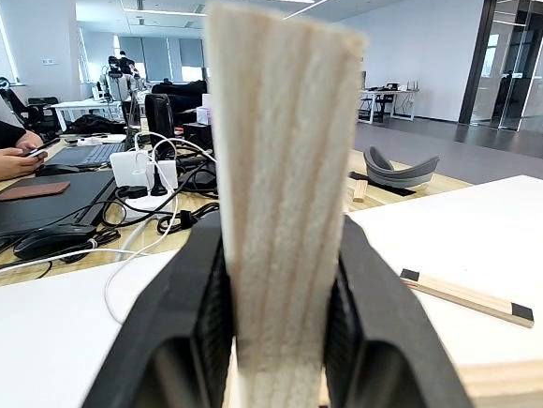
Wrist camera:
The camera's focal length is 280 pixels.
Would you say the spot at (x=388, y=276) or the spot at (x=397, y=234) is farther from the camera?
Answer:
The spot at (x=397, y=234).
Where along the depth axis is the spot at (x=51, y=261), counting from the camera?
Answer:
~42.6 centimeters.
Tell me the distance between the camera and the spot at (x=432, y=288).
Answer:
~33.8 centimeters.
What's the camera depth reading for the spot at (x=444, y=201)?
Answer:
~59.4 centimeters.
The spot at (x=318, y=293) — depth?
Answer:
~6.5 centimeters.
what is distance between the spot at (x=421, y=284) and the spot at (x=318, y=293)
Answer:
~33.9 centimeters.
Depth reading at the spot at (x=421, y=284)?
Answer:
~34.5 centimeters.
